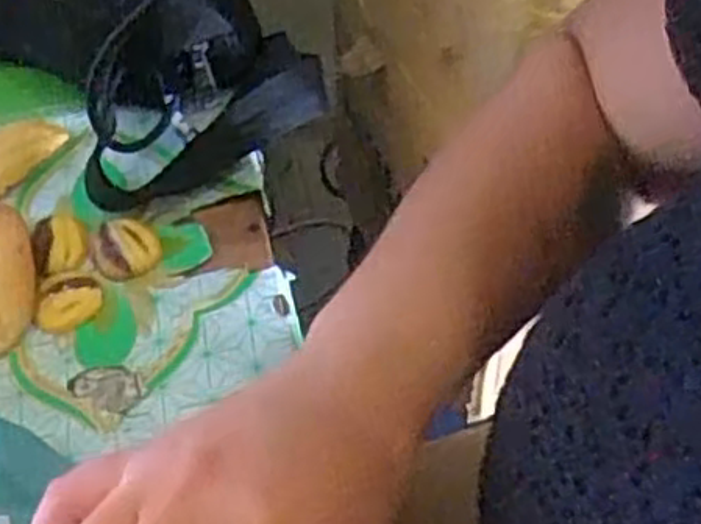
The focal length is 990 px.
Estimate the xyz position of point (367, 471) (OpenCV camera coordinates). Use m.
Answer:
(0.005, 0.058, 0.272)

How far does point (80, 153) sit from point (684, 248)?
0.384m

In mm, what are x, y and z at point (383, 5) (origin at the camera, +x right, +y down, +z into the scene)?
(21, -165, 635)

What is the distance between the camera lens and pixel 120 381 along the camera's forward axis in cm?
46.4

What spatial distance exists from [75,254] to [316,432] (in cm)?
26.9

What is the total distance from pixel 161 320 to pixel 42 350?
0.196ft

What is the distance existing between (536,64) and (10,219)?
0.909 ft

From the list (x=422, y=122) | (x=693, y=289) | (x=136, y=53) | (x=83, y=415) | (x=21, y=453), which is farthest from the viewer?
(x=422, y=122)

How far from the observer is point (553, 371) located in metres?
0.266

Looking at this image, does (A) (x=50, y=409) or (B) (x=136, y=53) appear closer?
(A) (x=50, y=409)

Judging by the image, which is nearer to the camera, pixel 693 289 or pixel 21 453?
pixel 693 289

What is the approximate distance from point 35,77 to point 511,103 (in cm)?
31.8

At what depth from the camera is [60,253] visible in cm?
50.4

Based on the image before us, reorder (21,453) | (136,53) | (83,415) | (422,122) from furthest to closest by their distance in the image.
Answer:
(422,122) > (136,53) > (83,415) > (21,453)

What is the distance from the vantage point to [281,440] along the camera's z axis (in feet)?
0.879

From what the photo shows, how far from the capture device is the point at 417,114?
0.626m

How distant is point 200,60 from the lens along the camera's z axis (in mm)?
520

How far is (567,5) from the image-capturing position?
0.486 meters

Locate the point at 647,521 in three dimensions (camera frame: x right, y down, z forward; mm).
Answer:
(66, 57, 222)

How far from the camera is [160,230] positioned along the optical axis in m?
0.512

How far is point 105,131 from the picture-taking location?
1.709ft

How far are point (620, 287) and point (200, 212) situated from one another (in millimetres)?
301

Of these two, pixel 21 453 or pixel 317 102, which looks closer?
pixel 21 453
